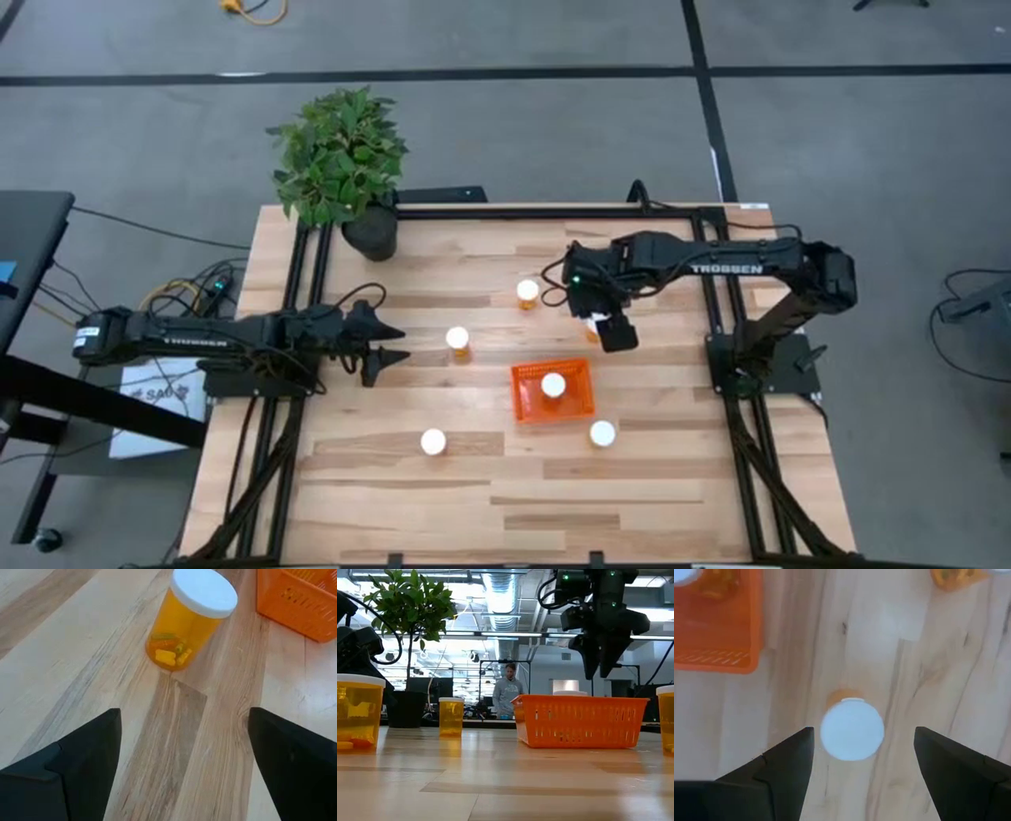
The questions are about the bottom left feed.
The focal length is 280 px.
Prompt: What's the distance from my viewpoint to the bottle @ (188,617), in centimeters? Tell me briefly.
Response: 17.1 centimeters, roughly.

Prompt: In the wrist view, how should the gripper be shifted to sit in line with the bottle @ (188,617), in centimeters? Tell me briefly.
Response: Shift 0.5 centimeters right and 2.9 centimeters up.

